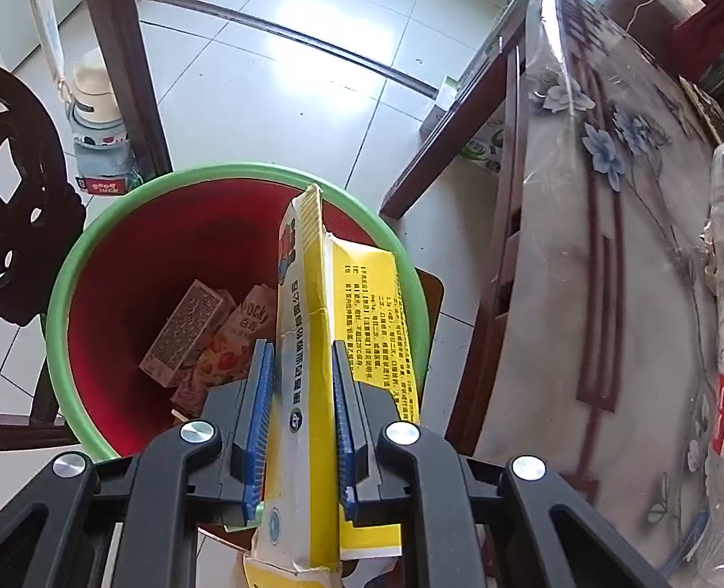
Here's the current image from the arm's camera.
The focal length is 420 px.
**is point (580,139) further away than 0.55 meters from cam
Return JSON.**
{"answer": false}

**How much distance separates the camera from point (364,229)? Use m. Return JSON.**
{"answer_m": 0.287}

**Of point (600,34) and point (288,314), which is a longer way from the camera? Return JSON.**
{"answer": "point (600,34)"}

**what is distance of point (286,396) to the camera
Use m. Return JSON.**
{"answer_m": 0.111}

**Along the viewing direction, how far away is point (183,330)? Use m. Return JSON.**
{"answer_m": 0.378}

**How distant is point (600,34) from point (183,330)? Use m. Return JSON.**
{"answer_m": 0.636}

